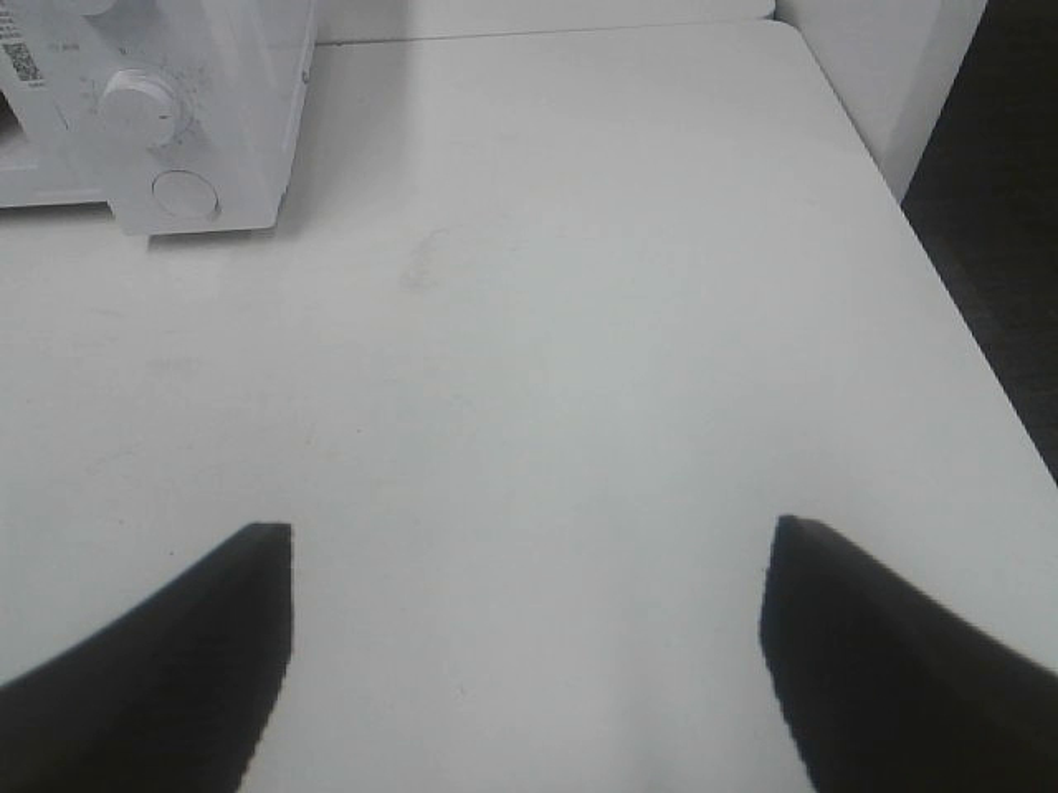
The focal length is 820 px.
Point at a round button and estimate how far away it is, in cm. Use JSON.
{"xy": [185, 194], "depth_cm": 48.5}
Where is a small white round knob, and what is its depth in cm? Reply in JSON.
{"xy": [141, 111], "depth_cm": 42.6}
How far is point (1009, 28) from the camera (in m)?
2.050
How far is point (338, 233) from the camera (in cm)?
53.1
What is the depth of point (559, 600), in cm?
36.9
